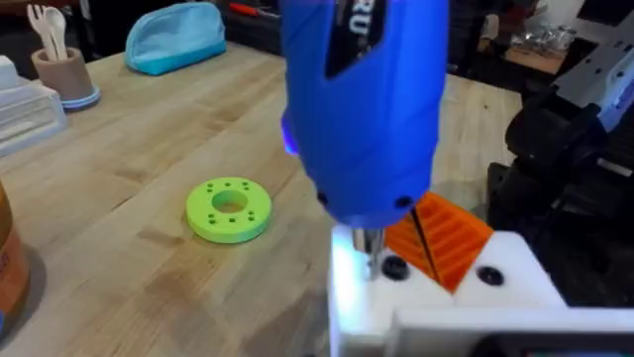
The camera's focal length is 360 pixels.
From where the camera sits, does pixel column 454, row 112 lie nearer than pixel column 492, row 93?
Answer: Yes.
Find the distance between pixel column 286, row 322 and the camera. In millimetres, please.
Answer: 304 millimeters.
Any idea how far pixel column 286, row 322 is from pixel column 38, row 232? In millimetres, please.
Answer: 250 millimeters.
Need depth of pixel column 142, row 156 from the camera. In millimetres, please.
Answer: 454 millimeters.
At what distance from the camera does pixel column 183, row 101 appear? In millimetres, please.
Answer: 581 millimeters.
Between pixel column 38, row 232 and pixel column 324, row 142, what's closest to the camera?
Answer: Pixel column 324, row 142.
If you measured straight from pixel column 324, row 142 to pixel column 454, row 112 with a ruler, what would you get? In millimetres, please.
Answer: 646 millimeters.
